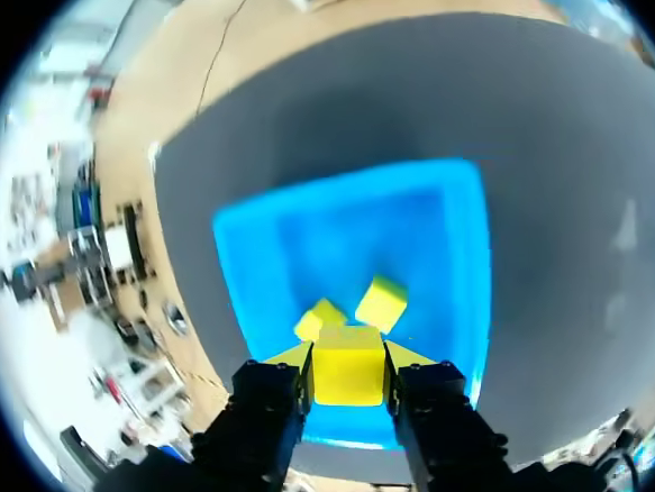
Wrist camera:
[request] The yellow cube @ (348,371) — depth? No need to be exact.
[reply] The yellow cube @ (348,371) sits about 9cm away.
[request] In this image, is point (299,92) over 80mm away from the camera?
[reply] yes
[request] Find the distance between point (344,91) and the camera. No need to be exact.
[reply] 17cm from the camera.
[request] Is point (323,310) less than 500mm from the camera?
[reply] yes
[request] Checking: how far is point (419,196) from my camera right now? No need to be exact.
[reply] Point (419,196) sits about 17cm away.
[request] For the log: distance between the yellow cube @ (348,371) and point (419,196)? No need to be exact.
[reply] Around 14cm.
